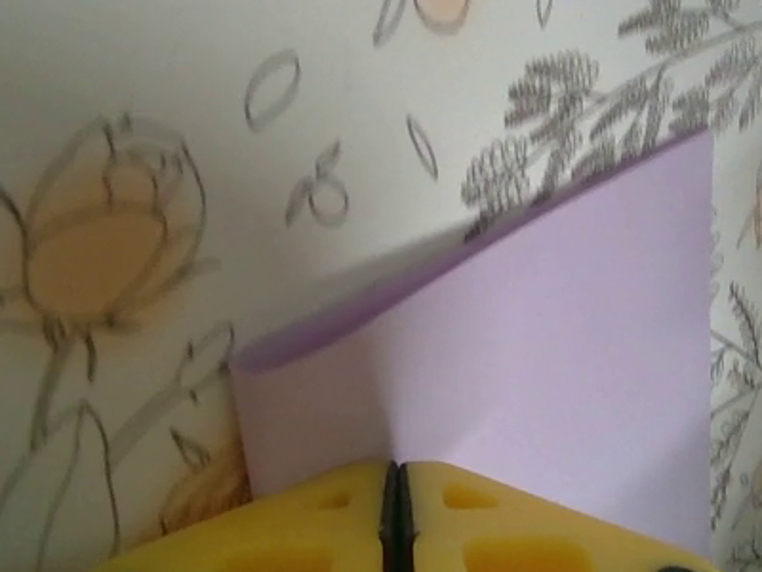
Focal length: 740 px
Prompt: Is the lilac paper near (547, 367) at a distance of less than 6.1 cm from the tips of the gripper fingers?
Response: yep

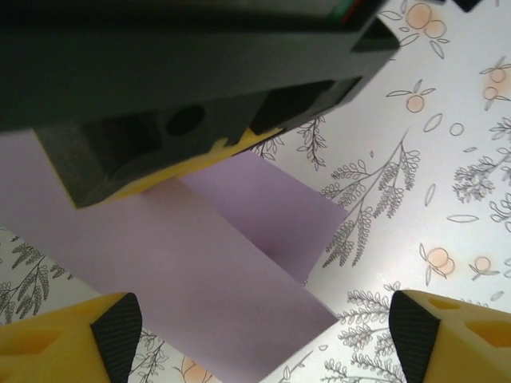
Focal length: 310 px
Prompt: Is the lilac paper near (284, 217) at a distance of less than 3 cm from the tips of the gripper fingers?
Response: nope

